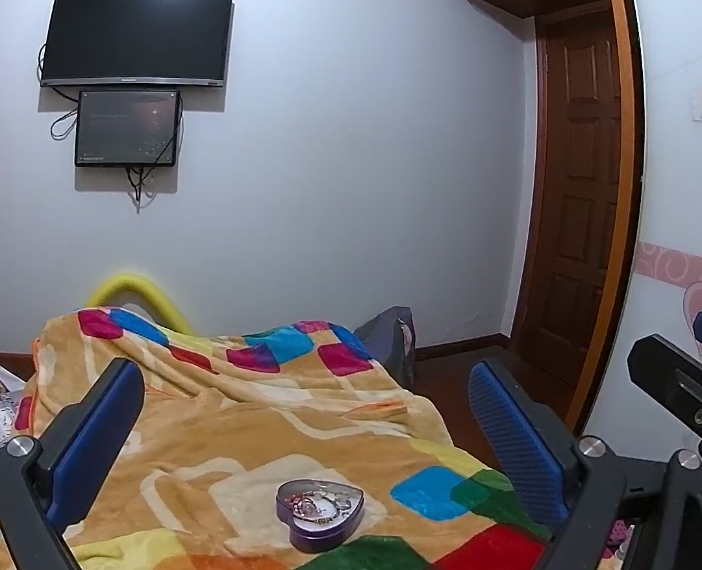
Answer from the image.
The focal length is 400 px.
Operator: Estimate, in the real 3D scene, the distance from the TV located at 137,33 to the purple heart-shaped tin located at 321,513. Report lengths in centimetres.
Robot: About 153.9 centimetres.
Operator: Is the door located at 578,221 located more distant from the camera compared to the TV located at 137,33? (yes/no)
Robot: Yes
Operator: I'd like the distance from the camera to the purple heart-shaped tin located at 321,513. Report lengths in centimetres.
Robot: Estimated at 40.4 centimetres.
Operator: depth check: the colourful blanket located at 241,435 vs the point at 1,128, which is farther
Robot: It would be the point at 1,128.
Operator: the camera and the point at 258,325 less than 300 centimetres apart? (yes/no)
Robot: Yes
